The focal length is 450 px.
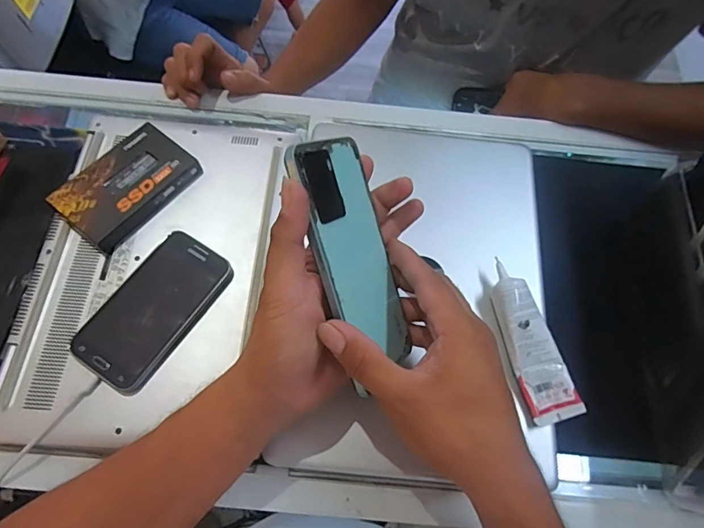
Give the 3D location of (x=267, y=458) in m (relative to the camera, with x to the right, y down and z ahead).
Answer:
(-0.064, 0.146, 0.339)

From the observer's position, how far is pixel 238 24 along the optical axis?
1466 millimetres

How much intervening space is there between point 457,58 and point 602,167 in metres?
0.233

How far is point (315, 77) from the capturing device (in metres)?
0.616

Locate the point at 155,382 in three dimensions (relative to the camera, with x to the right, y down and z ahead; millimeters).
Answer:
(-156, 94, 357)

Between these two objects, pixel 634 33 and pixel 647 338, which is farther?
pixel 634 33

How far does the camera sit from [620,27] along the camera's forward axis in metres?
0.467

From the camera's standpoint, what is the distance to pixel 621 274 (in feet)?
1.352

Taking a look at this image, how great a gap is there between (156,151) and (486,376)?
1.139ft

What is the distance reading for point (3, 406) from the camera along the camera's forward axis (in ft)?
1.117

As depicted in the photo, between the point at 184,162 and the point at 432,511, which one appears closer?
the point at 432,511

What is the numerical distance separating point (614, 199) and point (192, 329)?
0.409 m

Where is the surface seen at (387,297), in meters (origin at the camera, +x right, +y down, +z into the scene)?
(0.025, 0.024, 0.320)

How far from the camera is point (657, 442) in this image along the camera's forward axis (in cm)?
36.6

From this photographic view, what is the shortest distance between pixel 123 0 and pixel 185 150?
3.355 feet

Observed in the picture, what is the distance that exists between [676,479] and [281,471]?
0.990 feet

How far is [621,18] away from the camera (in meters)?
0.456

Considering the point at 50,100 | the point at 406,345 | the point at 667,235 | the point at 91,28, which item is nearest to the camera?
the point at 406,345

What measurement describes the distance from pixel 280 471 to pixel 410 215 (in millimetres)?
223

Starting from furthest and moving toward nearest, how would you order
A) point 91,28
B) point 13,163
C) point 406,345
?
point 91,28
point 13,163
point 406,345

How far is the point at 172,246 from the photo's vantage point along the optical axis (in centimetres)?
39.0

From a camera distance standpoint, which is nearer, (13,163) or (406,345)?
(406,345)

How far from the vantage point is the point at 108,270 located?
389 millimetres
